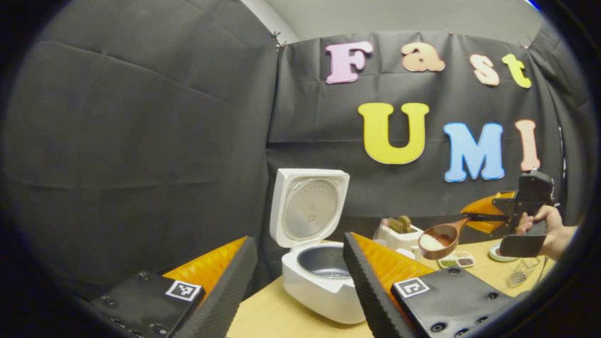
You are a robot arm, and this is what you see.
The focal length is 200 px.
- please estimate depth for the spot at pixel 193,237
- 68.2 cm
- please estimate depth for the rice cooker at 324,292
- 39.7 cm
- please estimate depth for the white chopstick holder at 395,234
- 62.7 cm
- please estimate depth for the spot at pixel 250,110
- 98.4 cm
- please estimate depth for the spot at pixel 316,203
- 58.7 cm
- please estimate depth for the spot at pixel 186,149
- 64.8 cm
